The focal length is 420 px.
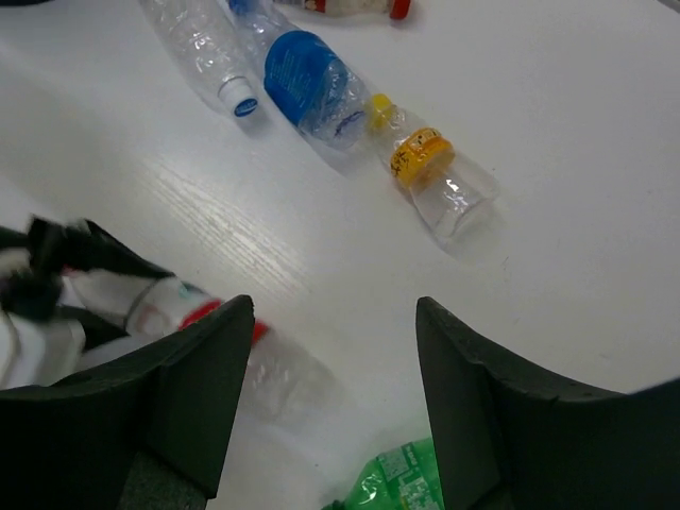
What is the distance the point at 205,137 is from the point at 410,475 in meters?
0.350

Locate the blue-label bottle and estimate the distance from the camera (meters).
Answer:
[308,80], 0.371 meters

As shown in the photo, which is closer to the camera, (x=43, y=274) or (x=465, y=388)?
(x=465, y=388)

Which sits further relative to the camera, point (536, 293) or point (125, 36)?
point (125, 36)

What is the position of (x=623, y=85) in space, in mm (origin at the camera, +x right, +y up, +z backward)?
(289, 176, -435)

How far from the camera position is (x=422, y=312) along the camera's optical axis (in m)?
0.135

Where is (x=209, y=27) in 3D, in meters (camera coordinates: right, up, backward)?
(-0.147, 0.237, -0.436)

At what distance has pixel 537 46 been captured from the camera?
1.453 ft

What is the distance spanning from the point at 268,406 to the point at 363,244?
165 millimetres

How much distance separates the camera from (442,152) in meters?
0.357

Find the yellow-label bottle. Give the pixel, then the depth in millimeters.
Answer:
[430,159], 354 millimeters

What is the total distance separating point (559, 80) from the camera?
0.435 m

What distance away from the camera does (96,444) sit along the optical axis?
0.189ft

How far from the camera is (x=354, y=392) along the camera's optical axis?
1.185 ft

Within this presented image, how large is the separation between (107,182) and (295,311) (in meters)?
0.221

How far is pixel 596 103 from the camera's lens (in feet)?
1.409

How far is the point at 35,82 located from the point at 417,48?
1.287ft

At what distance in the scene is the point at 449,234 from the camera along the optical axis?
0.382m

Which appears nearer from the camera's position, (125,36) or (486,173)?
(486,173)
